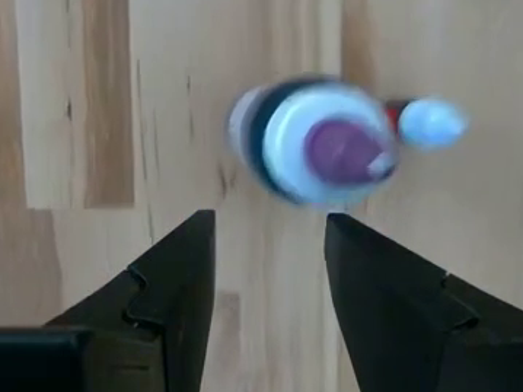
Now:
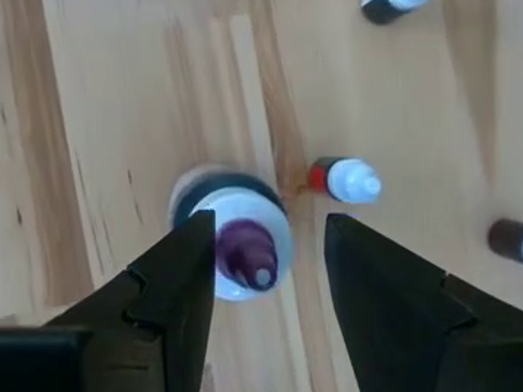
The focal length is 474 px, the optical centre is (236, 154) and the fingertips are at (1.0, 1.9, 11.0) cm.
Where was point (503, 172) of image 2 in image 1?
out of view
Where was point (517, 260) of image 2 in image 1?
out of view
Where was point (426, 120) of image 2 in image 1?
[508, 76]
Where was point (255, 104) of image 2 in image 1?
[331, 30]
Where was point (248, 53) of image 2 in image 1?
out of view
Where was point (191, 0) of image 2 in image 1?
out of view
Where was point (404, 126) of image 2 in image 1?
[484, 79]
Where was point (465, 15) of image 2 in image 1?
out of view
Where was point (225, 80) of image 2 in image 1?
[303, 0]
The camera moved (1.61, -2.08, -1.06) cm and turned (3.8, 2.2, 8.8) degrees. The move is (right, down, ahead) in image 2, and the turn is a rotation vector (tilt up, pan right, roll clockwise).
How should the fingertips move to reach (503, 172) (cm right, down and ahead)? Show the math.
Same point in image 1: out of view, so can't triangulate
Depth ≈ 23.0 cm
Right of the camera = (x − centre x) × depth / focal length = (503 − 236) × 23.0 / 474 = 13.0 cm
Down from the camera = (y − centre y) × depth / focal length = (172 − 154) × 23.0 / 474 = 0.9 cm
From the fingertips = (right, down, depth) − fingertips = (13.0, 0.9, 23.0) − (1.0, 1.9, 11.0) = (12.0, -1.0, 12.0) cm
Is that point where the fingertips would close? no
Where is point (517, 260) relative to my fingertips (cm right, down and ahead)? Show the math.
Same point in image 1: out of view, so can't triangulate
Depth ≈ 21.5 cm
Right of the camera ≈ 12.9 cm
Down from the camera ≈ 4.9 cm
From the fingertips = (right, down, depth) − fingertips = (12.9, 4.9, 21.5) − (1.0, 1.9, 11.0) = (11.9, 3.0, 10.5) cm
Is that point where the fingertips would close? no
